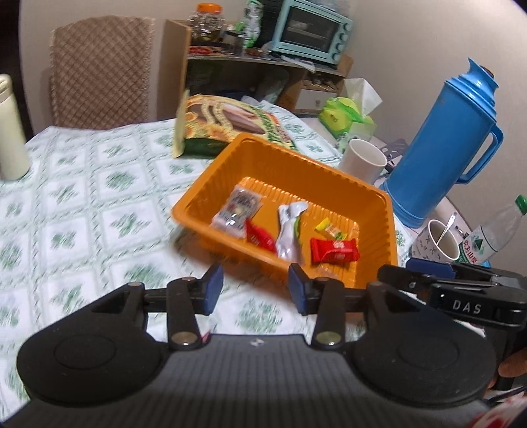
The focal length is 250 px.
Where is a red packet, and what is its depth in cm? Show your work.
Position in the image: (324, 252)
Opposite edges: (334, 240), (334, 263)
Span in the image = 263 - 240 = 23 px
Actual span ~ 3.1 cm
Distance = focal length * actual span / span in the image = 250 * 3.1 / 23 = 33.7 cm
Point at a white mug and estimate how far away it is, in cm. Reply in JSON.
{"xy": [363, 161], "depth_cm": 39.8}
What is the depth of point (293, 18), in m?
0.870
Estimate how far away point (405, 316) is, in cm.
6.2
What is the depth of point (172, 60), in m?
0.836
